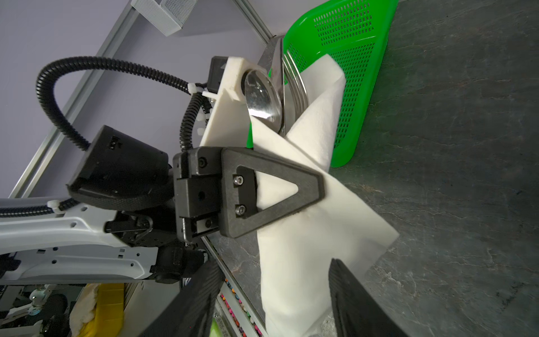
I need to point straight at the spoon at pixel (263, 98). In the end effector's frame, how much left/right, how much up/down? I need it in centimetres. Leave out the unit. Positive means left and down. [0.5, -6.3]
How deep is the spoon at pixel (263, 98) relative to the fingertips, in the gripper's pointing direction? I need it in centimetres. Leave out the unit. 9.0
